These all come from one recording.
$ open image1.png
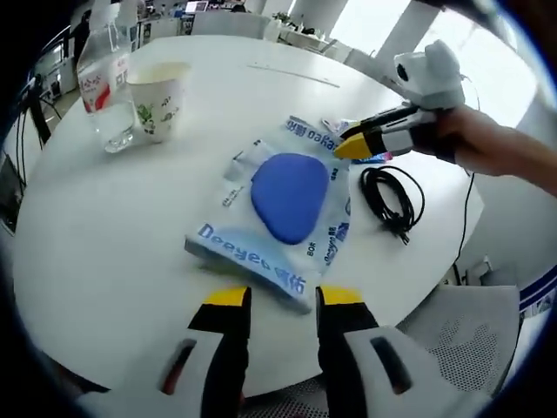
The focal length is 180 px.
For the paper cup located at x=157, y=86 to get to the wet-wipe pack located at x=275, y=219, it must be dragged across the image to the right.
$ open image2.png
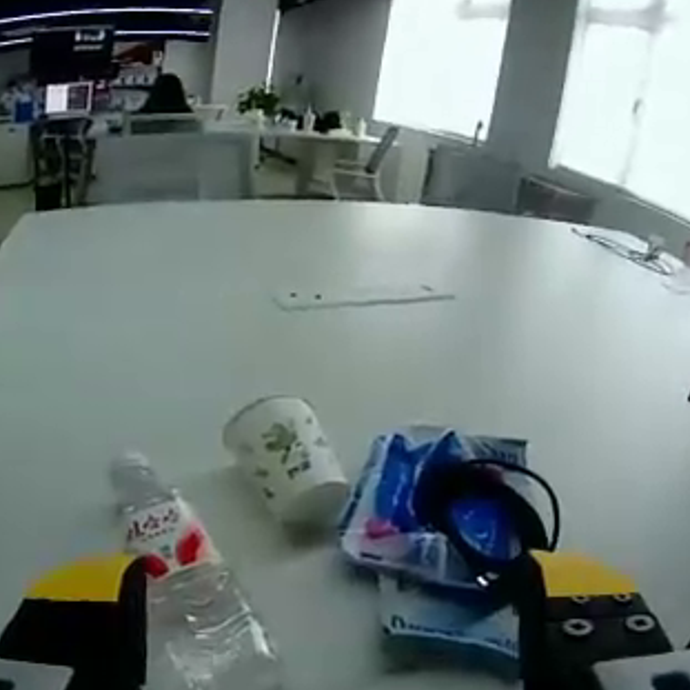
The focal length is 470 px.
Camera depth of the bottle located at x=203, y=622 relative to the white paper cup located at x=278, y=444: closer.
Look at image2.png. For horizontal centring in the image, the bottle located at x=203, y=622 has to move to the right.
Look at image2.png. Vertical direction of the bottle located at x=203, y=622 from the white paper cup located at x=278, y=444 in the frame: down
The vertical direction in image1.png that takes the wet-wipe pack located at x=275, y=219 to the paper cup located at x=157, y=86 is up.
